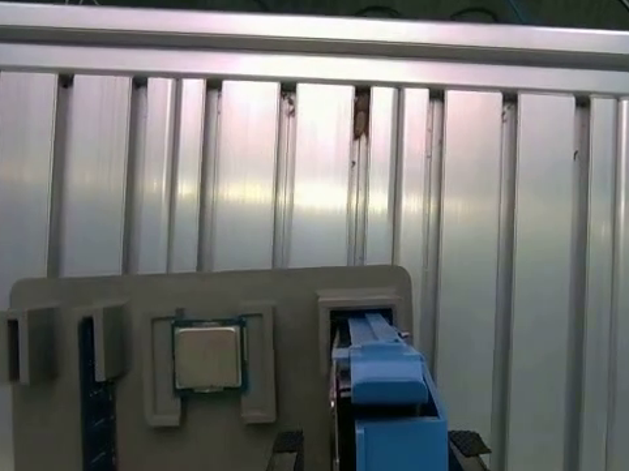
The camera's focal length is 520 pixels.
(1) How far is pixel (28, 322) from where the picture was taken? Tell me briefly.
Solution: 24.9 centimeters, roughly.
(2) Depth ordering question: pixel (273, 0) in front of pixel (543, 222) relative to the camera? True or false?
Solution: False.
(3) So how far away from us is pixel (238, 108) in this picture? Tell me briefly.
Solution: Pixel (238, 108) sits about 28.3 centimeters away.
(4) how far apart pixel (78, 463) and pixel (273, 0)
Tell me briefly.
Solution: My estimate is 108.9 centimeters.
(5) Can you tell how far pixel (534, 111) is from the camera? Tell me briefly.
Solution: 27.6 centimeters from the camera.
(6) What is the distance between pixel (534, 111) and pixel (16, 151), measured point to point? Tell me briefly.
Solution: Just about 28.0 centimeters.
